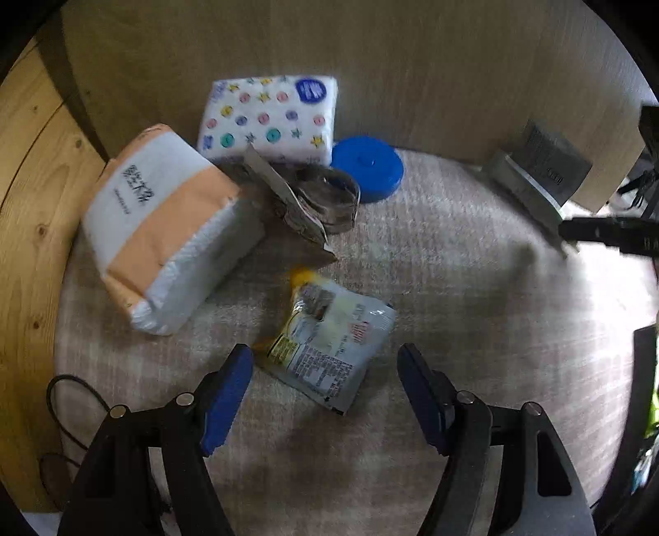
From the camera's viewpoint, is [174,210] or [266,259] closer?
[174,210]

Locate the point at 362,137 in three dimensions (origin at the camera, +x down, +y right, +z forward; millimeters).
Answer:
(-97, 25, 156)

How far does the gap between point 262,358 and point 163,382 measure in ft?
0.22

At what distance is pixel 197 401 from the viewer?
7.0 centimetres

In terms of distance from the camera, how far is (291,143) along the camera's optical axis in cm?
11.6

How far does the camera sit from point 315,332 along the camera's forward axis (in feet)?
0.40

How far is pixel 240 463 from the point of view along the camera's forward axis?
0.11 metres

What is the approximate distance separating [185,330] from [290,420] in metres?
0.08

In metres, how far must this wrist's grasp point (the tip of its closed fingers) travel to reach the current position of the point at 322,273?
0.04

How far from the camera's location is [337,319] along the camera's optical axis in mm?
124

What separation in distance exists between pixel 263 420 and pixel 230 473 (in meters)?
0.04

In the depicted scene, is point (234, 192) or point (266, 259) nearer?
point (234, 192)

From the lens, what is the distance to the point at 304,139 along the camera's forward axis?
0.382 ft

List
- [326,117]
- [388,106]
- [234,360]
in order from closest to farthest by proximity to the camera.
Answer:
[234,360], [326,117], [388,106]

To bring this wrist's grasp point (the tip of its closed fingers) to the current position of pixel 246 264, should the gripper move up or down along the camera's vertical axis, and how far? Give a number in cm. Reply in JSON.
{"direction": "up", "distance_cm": 4.3}

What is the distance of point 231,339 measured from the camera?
0.13 m

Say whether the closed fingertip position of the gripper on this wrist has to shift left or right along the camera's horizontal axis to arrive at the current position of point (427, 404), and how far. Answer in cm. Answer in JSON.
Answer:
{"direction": "right", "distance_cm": 3.6}

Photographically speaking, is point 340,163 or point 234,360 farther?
point 340,163

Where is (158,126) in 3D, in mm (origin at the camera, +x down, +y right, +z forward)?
(-97, -108, 115)

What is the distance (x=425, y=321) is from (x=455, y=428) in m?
0.08

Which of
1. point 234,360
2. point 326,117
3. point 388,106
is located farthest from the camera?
point 388,106

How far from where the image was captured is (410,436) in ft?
0.38

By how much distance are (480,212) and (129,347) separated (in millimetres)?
259

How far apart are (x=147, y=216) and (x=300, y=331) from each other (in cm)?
9.2

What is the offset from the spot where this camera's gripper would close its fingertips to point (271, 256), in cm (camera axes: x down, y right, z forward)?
(-4.7, -3.1, 1.2)

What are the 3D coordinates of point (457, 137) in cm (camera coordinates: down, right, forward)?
(-10.5, 9.8, 15.1)

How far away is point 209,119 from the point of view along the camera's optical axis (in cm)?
11.1
